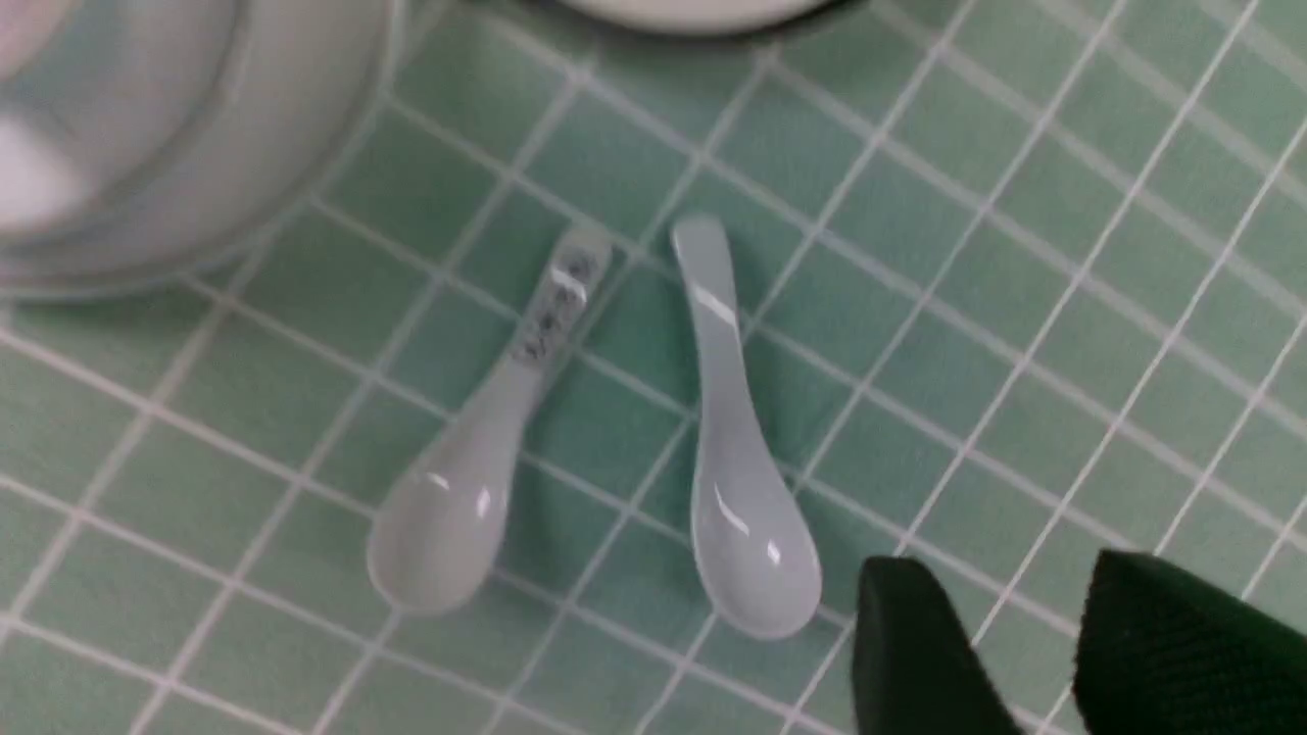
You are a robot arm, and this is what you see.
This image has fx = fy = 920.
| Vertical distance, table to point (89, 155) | 1.7 centimetres |
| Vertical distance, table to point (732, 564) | 2.1 centimetres |
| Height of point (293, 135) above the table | 1.6 centimetres |
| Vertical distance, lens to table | 30.2 centimetres |
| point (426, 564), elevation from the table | 2.2 centimetres |
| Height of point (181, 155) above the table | 1.5 centimetres |
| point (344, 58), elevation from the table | 1.6 centimetres |
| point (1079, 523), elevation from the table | 0.0 centimetres |
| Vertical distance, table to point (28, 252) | 1.7 centimetres |
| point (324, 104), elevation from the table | 1.6 centimetres |
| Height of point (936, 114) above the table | 0.0 centimetres |
